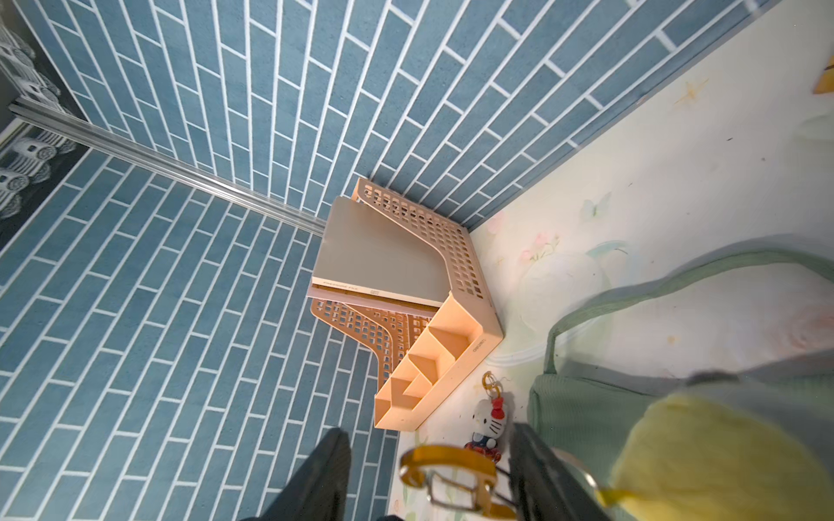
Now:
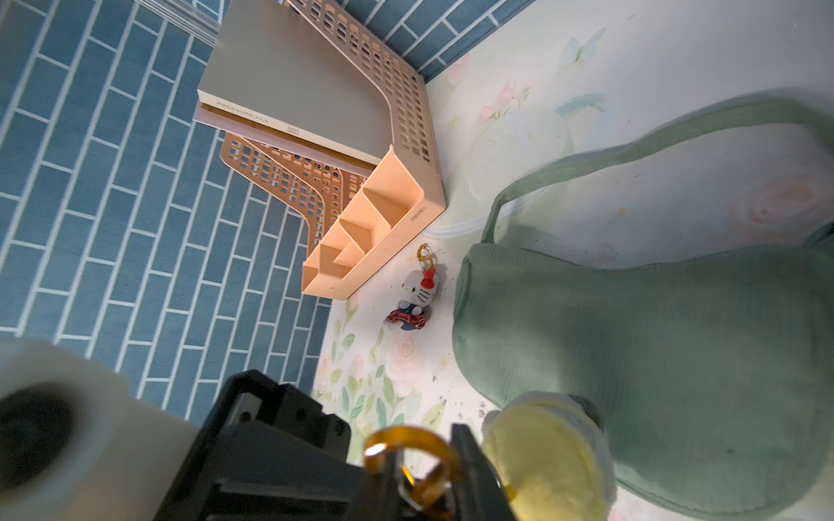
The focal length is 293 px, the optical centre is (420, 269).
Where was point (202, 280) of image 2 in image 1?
[288, 419]
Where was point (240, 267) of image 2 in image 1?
[319, 404]
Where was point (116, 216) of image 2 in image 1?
[232, 368]
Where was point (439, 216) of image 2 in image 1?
[498, 345]
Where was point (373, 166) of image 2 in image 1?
[435, 308]
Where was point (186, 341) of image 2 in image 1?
[270, 484]
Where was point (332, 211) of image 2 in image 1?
[399, 345]
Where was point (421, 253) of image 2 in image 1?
[486, 381]
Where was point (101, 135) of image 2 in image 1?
[232, 306]
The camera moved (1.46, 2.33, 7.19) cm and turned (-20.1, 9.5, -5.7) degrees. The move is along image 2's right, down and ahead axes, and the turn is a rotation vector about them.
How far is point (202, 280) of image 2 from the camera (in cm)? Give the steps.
In image 1: (288, 419)
Lens distortion: small, but non-square pixels can throw off triangulation
Depth by eye ≈ 60.6 cm
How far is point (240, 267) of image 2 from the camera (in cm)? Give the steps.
In image 1: (319, 404)
Lens distortion: small, but non-square pixels can throw off triangulation
Depth by eye ≈ 65.0 cm
